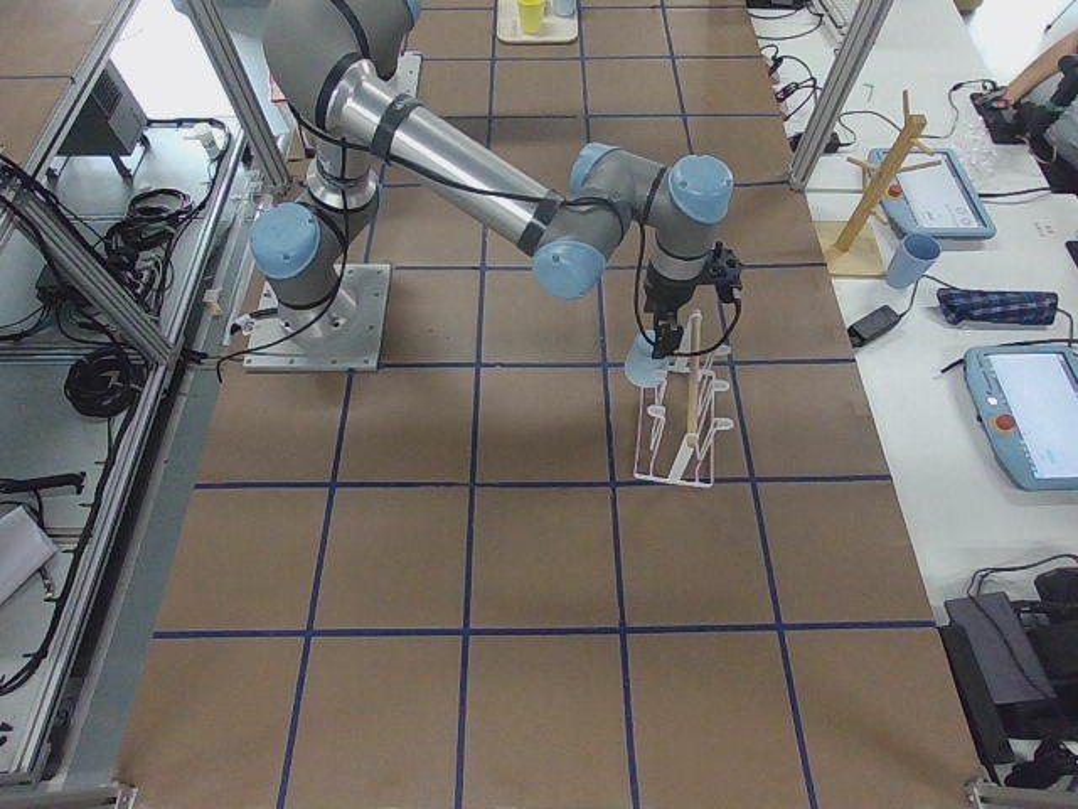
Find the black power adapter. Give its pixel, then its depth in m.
(885, 317), 1.298 m
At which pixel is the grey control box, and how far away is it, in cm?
(112, 122), 219.3 cm
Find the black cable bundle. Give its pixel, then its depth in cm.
(103, 381), 199.1 cm
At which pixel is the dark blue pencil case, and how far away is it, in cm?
(957, 307), 130.5 cm
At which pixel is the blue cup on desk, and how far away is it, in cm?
(917, 251), 130.1 cm
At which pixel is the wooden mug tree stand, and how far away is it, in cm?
(856, 245), 139.8 cm
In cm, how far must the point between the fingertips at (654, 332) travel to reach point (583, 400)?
20.4
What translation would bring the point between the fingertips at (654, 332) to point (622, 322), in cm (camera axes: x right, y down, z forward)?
-2.2, -4.2, 21.9
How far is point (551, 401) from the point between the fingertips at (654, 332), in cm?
24.0
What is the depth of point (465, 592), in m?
0.97
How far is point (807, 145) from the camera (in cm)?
131.9
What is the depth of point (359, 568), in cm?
99.2
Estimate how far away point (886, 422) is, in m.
1.20
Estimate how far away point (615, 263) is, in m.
1.30
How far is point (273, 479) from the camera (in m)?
1.06
